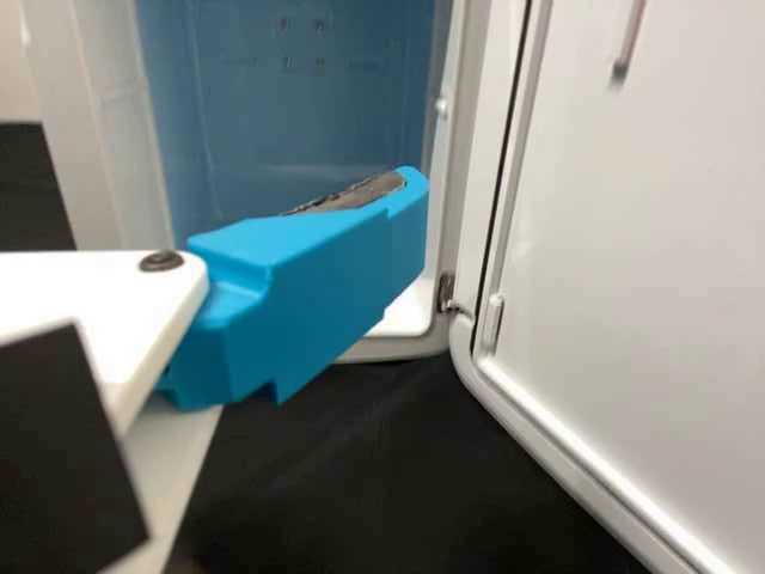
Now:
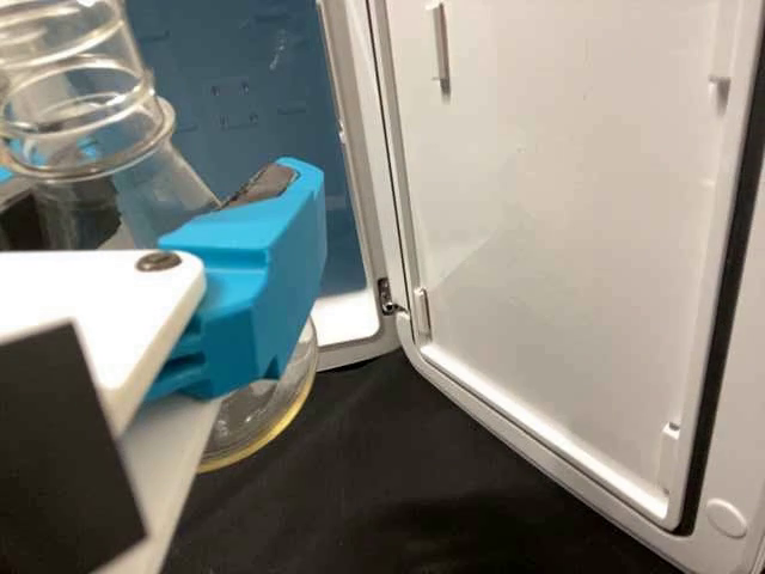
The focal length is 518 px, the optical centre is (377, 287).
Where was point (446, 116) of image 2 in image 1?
[608, 107]
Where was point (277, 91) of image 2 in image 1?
[354, 40]
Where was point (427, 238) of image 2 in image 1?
[527, 243]
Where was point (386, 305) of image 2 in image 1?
[446, 305]
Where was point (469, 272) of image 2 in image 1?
[577, 293]
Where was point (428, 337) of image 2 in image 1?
[490, 351]
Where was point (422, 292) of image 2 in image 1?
[499, 300]
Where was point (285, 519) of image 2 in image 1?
[310, 531]
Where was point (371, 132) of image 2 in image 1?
[487, 107]
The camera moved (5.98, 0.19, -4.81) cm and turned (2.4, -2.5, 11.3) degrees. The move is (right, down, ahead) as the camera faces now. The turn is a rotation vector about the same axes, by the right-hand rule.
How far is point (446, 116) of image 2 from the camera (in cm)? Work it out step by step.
Same point in image 1: (608, 107)
Lens distortion: small
Without the rotation = (608, 107) rotated by (-2.4, 2.5, -11.3) degrees = (594, 84)
Disparity in x = 594 - 446 = 148 px
Pixels from centre = 594 - 377 = 217 px
Depth = (focal length * move right - pixels from centre * move ahead) / disparity = (518 * 5.98 - 217 * (-4.81)) / 148 = (3097.64 - (-1043.77)) / 148 = 4141.41 / 148 = 28.0 cm
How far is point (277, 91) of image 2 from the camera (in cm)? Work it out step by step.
Same point in image 1: (354, 40)
Lens distortion: small
Without the rotation = (354, 40) rotated by (-2.4, 2.5, -11.3) degrees = (332, 74)
Disparity in x = 332 - 277 = 55 px
Pixels from centre = 332 - 377 = -45 px
Depth = (focal length * move right - pixels from centre * move ahead) / disparity = (518 * 5.98 - (-45) * (-4.81)) / 55 = (3097.64 - 216.45) / 55 = 2881.19 / 55 = 52.4 cm
